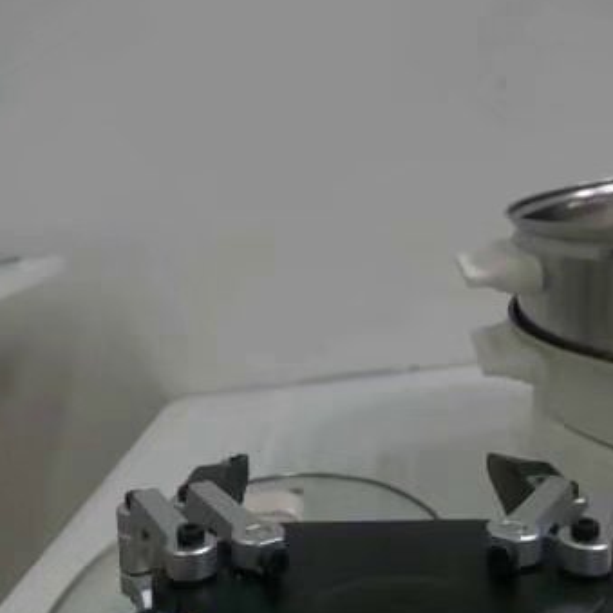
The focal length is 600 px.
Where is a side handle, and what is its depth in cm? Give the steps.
Position in the image: (498, 268)
Endpoints: (461, 272), (538, 262)
Apparent size = √((538 − 461)² + (272 − 262)²) = 78 px
Actual size ≈ 4.6 cm
Distance from the camera = focal length × actual size / apparent size = 600 × 4.6 / 78 = 35.4 cm
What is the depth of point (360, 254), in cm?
71.4
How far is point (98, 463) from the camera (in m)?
0.820
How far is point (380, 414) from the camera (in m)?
0.639
